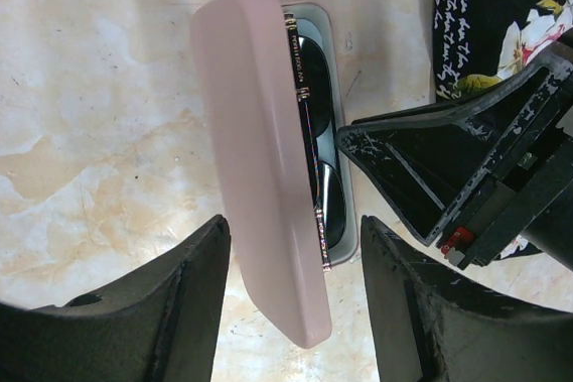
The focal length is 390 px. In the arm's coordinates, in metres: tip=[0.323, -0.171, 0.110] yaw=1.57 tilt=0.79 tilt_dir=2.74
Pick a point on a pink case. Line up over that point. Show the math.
Pink case: at (240, 39)
Going straight down, the gripper lands at: (284, 218)
Error right in the picture ≈ -0.014 m
Error up in the picture ≈ 0.071 m
Picture right, in the arm's axes = (cos(yaw), sin(yaw)) = (cos(1.57), sin(1.57)) = (0.001, 1.000)
Picture up, in the arm's axes = (-sin(yaw), cos(yaw)) = (-1.000, 0.001)
Move = error right × picture right + error up × picture up = -0.014 × (0.001, 1.000) + 0.071 × (-1.000, 0.001) = (-0.071, -0.014) m
Target = tip + move = (0.323, -0.171) + (-0.071, -0.014) = (0.252, -0.185) m
Length of the move = √((-0.071)² + (-0.014)²) = 0.072 m
Lined up to begin with (within 0.02 m)? 0.072 ≥ 0.02, so no
